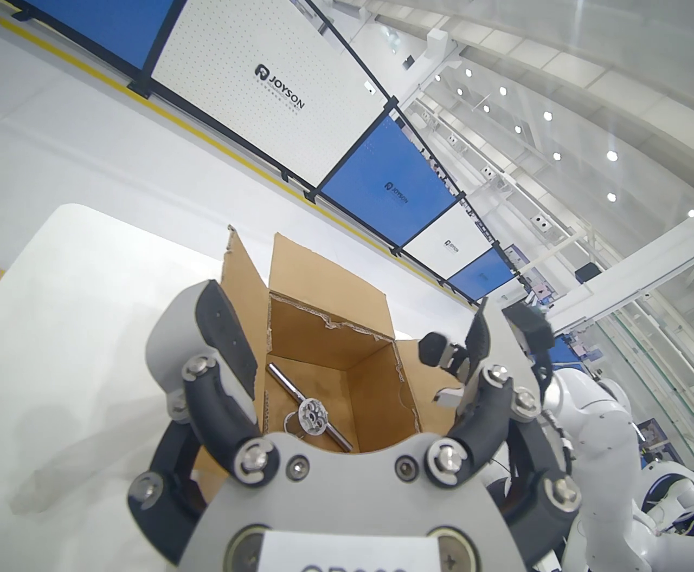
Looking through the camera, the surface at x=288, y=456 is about 0.06 metres away.
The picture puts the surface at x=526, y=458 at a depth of 0.07 metres.
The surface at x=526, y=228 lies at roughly 5.74 metres from the camera.
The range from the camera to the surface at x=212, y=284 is 0.10 metres.
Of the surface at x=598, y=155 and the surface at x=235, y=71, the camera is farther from the surface at x=598, y=155.
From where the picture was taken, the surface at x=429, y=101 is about 6.18 metres away.
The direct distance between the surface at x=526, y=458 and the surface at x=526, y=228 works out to 6.99 metres.
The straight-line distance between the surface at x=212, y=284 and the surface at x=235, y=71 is 2.34 metres.
